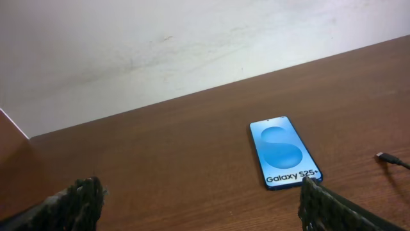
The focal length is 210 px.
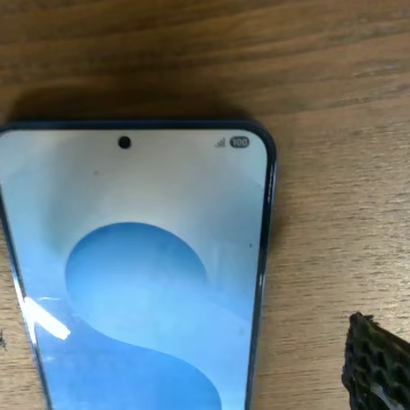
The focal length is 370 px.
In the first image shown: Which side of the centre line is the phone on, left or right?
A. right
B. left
A. right
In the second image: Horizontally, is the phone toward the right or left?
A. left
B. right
A. left
